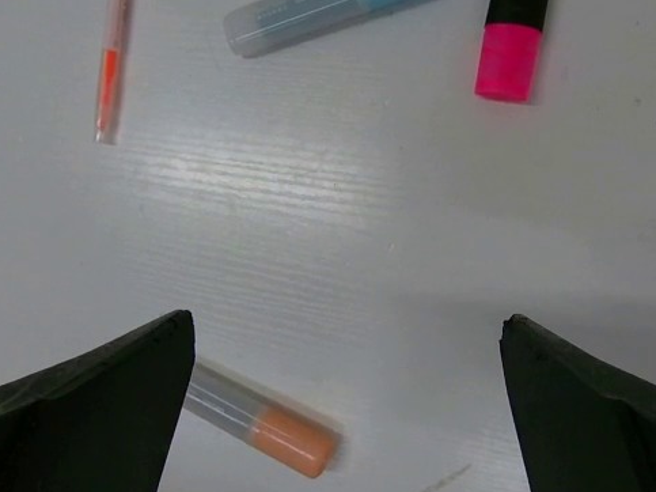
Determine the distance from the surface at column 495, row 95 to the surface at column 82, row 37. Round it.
about 24 cm
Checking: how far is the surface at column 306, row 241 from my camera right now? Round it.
about 29 cm
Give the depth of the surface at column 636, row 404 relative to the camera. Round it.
about 8 cm
